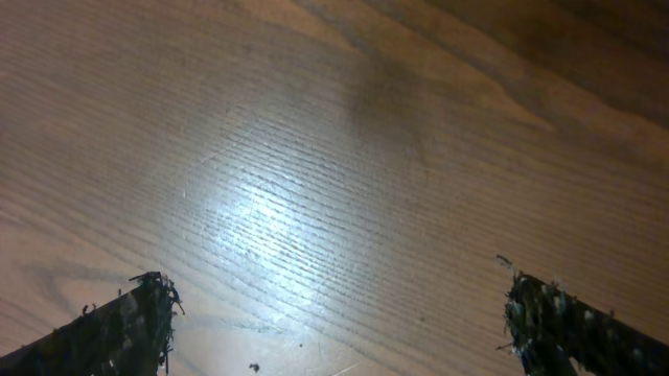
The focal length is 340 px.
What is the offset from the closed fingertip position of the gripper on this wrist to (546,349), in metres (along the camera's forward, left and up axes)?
(-0.015, -0.051, -0.004)

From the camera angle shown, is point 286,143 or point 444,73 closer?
point 444,73

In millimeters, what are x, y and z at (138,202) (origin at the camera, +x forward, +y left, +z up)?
(216, 123, -10)

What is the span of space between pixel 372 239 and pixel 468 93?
96mm

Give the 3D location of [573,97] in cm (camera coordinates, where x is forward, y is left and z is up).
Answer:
(16.6, -12.0, 4.4)

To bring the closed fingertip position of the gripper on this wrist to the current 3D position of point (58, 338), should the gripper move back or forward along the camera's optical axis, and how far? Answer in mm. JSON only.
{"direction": "back", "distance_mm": 33}

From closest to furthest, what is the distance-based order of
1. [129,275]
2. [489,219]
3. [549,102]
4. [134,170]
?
[549,102] < [489,219] < [134,170] < [129,275]

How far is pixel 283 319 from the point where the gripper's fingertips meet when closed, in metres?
0.145

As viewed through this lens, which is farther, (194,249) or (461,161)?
(194,249)

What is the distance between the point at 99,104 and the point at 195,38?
0.075 meters

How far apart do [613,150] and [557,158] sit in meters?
0.026

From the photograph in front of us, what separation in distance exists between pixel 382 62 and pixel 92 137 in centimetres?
17.9

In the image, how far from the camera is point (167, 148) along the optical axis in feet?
0.664

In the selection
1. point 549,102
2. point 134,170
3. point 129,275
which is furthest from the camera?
point 129,275

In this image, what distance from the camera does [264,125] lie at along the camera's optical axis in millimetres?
191

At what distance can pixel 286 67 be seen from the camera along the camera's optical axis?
180 millimetres

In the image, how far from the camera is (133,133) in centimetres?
20.3

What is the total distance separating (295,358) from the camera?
23.3 cm

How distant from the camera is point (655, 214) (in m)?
0.176

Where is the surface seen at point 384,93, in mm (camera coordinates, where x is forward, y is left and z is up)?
(177, -28, 49)

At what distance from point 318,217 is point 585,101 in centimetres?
15.1

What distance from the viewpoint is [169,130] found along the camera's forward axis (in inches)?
7.83

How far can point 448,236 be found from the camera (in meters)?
0.194

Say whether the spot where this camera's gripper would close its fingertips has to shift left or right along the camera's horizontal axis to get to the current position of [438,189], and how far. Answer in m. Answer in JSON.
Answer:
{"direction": "right", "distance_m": 0.059}

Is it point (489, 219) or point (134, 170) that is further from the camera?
point (134, 170)

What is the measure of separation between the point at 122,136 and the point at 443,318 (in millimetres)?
226

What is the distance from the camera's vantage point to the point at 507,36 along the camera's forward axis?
162 millimetres
